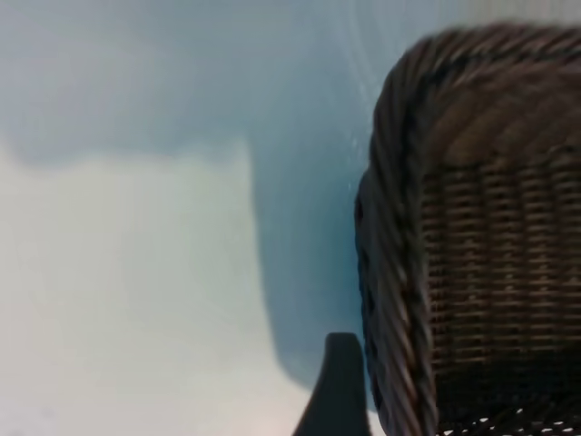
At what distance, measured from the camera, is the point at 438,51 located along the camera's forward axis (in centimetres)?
21.7

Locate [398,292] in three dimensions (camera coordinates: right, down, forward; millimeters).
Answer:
(43, 36, 197)

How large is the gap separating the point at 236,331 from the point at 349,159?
122mm

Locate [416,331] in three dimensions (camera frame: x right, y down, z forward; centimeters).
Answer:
(5.0, 5.2, 19.5)

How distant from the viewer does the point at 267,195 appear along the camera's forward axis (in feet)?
0.90

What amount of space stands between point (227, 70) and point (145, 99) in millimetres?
48

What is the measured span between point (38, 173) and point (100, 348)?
9.6 cm

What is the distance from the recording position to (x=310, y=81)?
278 millimetres

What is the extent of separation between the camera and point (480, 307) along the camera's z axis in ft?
0.99

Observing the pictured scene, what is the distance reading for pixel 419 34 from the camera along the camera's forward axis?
11.79 inches

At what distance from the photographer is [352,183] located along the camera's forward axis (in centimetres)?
28.9

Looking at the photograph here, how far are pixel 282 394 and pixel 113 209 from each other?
143 millimetres

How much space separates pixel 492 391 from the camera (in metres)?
0.30

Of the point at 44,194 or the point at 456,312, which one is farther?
the point at 456,312

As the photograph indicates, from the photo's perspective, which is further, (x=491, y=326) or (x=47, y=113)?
(x=491, y=326)

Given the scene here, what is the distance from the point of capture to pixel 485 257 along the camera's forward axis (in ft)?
0.99

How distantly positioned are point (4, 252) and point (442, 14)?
0.29 meters

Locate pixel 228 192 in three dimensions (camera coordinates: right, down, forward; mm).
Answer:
(-39, -8, 266)

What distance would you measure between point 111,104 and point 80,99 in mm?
15

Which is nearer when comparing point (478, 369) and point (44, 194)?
point (44, 194)

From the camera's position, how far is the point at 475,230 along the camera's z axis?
0.30 metres
